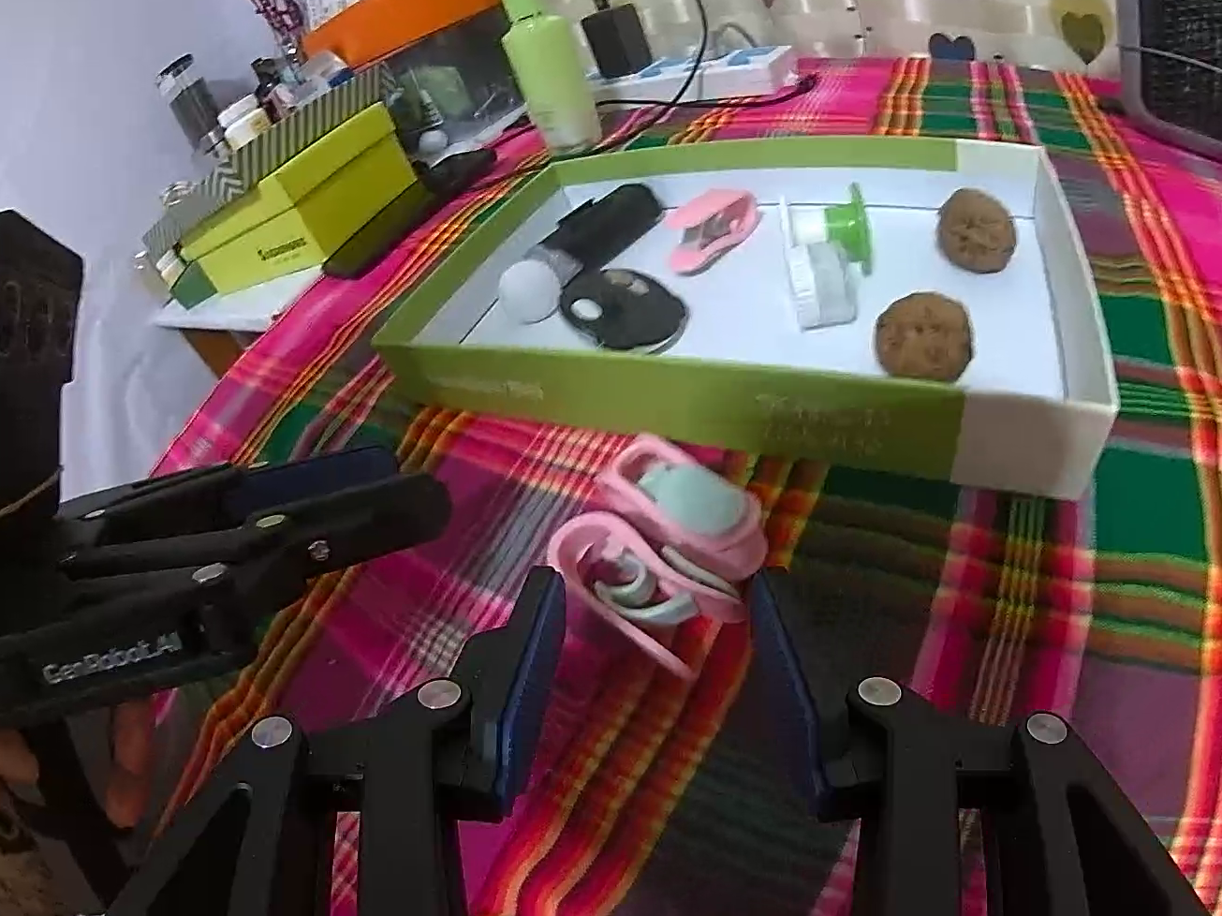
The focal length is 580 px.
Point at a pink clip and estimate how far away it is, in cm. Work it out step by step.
Pixel: (715, 222)
Edges: (693, 200), (724, 252)
Apparent size = √((724 - 693)² + (252 - 200)²) = 61 px
True size ≈ 2.5 cm
Distance from the camera = focal length · true size / apparent size = 580 · 2.5 / 61 = 23.8 cm
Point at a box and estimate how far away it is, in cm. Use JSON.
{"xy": [1028, 421], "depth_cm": 10.9}
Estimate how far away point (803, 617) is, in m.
0.098
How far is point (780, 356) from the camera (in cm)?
18.5
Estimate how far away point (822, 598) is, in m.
0.128
